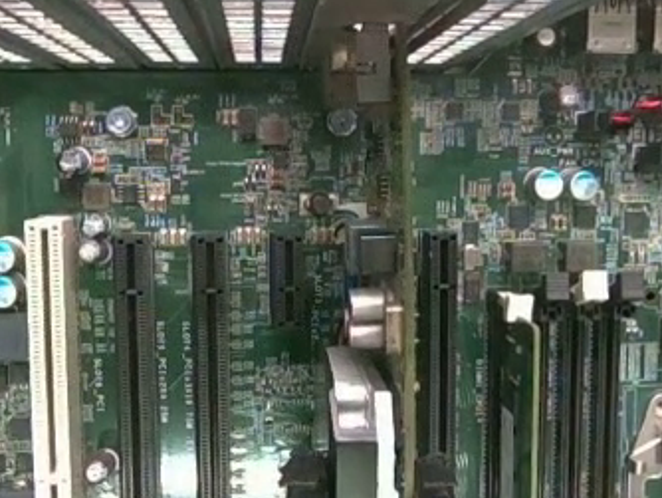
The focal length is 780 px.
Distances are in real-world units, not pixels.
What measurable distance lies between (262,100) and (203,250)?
1.71 inches

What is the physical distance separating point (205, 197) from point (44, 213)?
43 mm

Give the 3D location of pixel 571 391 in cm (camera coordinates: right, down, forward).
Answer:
(6.8, 4.0, 22.3)

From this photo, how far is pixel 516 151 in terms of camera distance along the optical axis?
0.707 feet

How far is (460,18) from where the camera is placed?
13.6cm

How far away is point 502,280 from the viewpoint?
21.9 centimetres

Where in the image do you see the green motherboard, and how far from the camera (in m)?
(232,133), 0.209 m

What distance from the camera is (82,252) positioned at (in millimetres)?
199

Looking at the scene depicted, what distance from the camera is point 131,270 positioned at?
20.8cm

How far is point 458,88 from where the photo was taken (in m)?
0.213

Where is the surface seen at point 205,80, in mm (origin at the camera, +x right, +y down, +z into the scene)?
(-34, -45, 207)

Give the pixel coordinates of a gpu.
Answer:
[359, 429]

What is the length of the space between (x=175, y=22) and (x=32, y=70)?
0.081 metres

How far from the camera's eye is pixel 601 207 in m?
0.219

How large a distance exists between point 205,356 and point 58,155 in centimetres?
6.6

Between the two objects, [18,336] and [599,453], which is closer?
[18,336]

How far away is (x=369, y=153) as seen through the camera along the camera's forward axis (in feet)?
0.696
